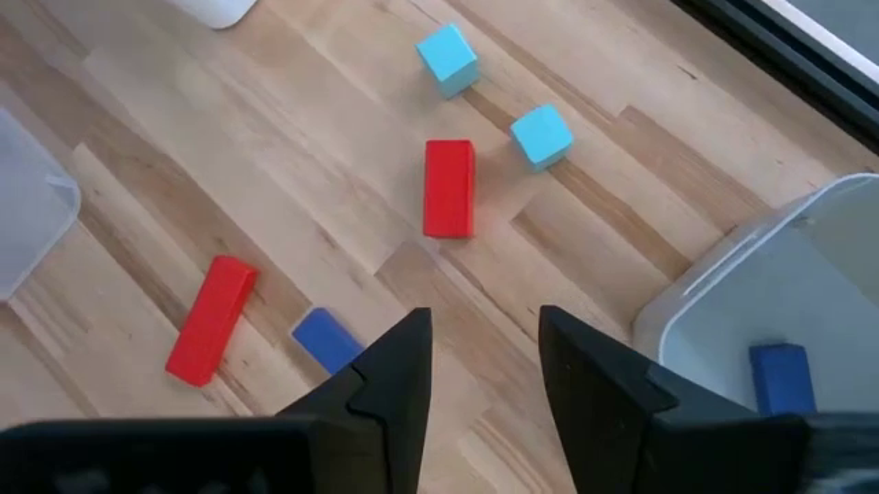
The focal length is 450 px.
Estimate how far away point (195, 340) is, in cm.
31.0
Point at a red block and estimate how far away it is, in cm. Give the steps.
Location: (206, 334)
Opposite edges: (185, 380), (239, 261)
Size in pixels = √((239 - 185)² + (380 - 261)²) = 131 px
Actual size ≈ 9.2 cm
Depth = focal length · actual size / size in pixels = 450 · 9.2 / 131 = 31.6 cm
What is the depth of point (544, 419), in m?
0.29
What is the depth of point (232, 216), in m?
0.33
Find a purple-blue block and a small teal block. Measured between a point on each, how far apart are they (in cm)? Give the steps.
Purple-blue block: at (322, 335), depth ≈ 30.2 cm
Small teal block: at (447, 54), depth ≈ 28.6 cm
Offset in the image plane ≈ 20.4 cm
Depth offset = 30.2 - 28.6 = 1.6 cm
Total distance = √(offset in the image plane² + depth offset²) = √(20.4² + 1.6²) = 20.5 cm
